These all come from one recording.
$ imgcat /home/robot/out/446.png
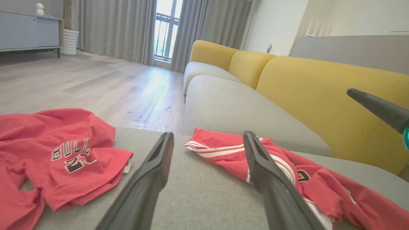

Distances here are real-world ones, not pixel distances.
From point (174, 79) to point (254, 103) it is 6.7 feet.
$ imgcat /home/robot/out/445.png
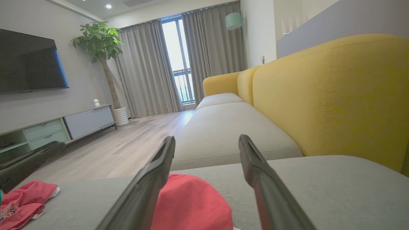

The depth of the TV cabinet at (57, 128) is 6.2 feet.
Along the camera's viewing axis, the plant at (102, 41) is 9.0 feet out.
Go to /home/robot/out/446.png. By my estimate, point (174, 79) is 9.1 feet from the camera.
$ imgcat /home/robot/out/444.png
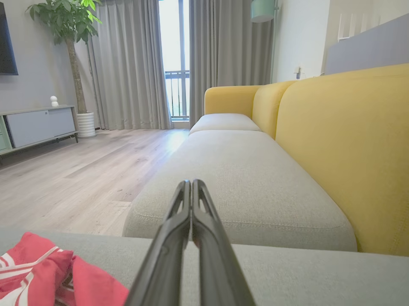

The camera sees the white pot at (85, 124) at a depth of 9.8 feet.
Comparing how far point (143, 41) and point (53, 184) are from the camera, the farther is point (143, 41).
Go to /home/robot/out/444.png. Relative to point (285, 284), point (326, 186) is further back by 1.3 feet.
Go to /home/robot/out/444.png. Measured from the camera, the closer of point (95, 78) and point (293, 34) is point (293, 34).
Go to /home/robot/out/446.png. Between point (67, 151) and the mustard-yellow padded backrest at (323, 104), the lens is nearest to point (67, 151).
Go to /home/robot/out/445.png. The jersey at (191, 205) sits 0.7 feet from the camera.
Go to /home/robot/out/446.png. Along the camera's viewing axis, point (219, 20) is 11.1 feet out.
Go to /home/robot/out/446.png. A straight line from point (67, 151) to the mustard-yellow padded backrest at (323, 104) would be 3.2 feet long.
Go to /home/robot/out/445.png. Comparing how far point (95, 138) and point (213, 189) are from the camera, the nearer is point (213, 189).
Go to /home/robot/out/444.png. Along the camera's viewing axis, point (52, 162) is 6.4 feet out.
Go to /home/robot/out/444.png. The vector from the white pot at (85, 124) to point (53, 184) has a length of 5.9 feet.
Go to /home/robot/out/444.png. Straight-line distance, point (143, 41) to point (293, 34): 7.4 feet.
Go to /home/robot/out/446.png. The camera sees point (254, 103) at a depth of 3.1 feet.
